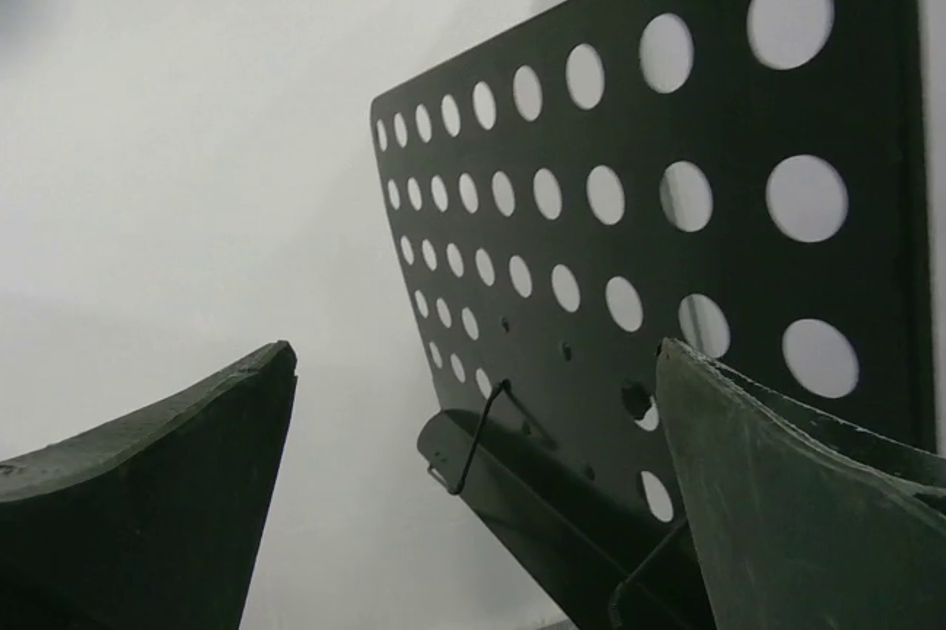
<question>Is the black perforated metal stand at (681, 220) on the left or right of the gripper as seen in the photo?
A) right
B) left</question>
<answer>A)</answer>
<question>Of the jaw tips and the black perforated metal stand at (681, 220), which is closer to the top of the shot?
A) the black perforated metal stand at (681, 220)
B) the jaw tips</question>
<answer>A)</answer>
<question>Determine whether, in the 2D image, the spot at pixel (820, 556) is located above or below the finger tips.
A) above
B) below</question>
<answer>B)</answer>
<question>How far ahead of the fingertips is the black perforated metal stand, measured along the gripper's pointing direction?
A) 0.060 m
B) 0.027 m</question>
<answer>A)</answer>
